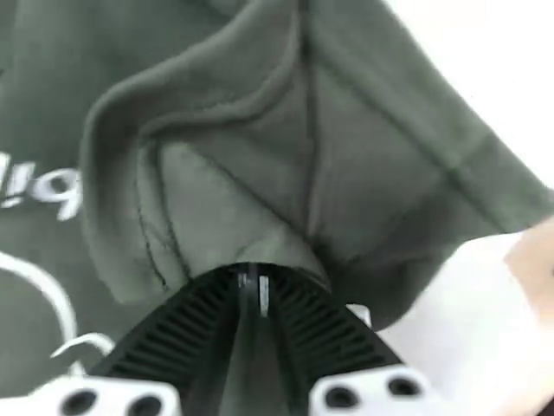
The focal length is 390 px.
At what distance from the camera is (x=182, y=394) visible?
7.5 cm

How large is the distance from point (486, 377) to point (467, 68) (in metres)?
0.149

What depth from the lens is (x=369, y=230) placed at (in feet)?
0.436

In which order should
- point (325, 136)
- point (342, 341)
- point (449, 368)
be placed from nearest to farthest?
point (342, 341) → point (325, 136) → point (449, 368)

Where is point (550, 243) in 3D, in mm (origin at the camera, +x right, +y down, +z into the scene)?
(97, 14, 136)

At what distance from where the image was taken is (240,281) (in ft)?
0.383

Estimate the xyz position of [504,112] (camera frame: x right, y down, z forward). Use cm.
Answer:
(6.5, -2.5, 10.9)

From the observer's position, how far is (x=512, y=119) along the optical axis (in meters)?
0.110

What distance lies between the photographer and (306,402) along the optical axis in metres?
0.073

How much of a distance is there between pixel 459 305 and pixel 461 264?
0.93 inches

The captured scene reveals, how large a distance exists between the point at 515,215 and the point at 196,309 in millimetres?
103

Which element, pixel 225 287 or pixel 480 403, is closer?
pixel 225 287

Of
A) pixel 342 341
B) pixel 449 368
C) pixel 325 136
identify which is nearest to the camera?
pixel 342 341

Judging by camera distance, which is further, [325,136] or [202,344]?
[325,136]

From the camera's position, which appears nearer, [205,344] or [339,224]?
[205,344]

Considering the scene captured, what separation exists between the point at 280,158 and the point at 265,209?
1.7 centimetres

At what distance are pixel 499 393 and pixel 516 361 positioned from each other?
0.026 m

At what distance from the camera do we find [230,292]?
109 millimetres

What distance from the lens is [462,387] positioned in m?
0.187

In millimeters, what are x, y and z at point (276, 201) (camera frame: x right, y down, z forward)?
(3, -1, 127)

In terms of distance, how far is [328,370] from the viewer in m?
0.079

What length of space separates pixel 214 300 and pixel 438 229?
0.077 meters

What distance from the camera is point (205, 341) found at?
0.294 ft
